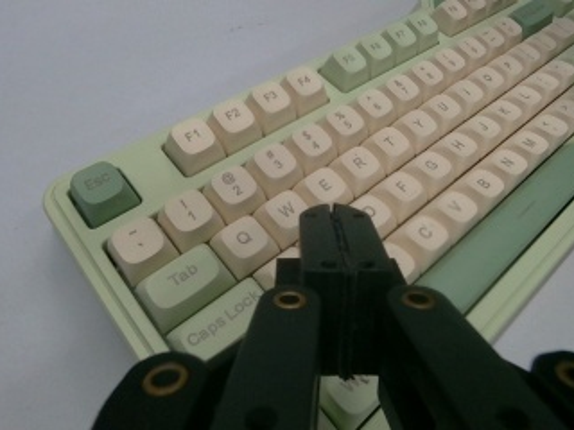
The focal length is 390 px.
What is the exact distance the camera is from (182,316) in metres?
0.120

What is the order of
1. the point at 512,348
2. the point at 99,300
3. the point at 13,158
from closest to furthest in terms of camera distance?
the point at 99,300
the point at 512,348
the point at 13,158

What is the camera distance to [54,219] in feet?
0.447

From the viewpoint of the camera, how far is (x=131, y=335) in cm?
11.8

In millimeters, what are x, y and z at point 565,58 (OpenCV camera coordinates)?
(154, -87, 212)

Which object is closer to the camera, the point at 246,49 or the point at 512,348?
the point at 512,348

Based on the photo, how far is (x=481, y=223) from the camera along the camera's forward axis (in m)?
0.150

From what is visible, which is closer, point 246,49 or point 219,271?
point 219,271

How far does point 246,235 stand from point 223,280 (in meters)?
0.017

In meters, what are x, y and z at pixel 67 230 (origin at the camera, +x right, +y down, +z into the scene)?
(-0.076, 0.005, 0.134)

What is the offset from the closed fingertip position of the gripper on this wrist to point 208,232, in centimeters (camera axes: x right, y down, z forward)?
(-3.8, -0.2, 2.1)

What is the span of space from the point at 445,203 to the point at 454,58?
0.093 m

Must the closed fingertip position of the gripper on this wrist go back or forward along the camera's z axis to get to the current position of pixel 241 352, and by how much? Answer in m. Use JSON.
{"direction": "back", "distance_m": 0.055}

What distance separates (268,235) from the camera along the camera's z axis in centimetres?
13.5

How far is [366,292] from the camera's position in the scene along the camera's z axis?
0.245ft

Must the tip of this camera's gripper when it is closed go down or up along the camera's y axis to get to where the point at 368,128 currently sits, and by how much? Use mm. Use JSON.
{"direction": "up", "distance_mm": 46}

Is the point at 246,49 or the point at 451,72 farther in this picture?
the point at 246,49

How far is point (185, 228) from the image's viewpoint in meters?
0.130

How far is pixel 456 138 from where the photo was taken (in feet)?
0.553

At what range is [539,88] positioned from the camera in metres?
0.195

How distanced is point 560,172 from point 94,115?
0.226 metres

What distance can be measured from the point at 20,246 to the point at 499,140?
21.3cm

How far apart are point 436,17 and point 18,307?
250 mm

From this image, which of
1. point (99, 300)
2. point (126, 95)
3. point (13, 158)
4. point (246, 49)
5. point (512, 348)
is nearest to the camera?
point (99, 300)

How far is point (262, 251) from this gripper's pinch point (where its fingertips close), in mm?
27

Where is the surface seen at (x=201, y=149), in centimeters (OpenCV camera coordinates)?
(-3.2, -2.5, 14.8)

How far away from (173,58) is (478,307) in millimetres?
216
